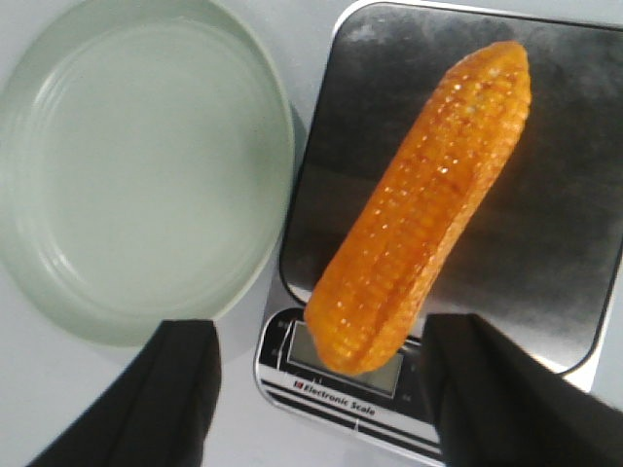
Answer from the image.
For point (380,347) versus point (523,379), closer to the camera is point (523,379).
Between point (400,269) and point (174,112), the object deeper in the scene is point (174,112).
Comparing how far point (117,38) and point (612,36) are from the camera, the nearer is point (612,36).
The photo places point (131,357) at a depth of 29 cm.
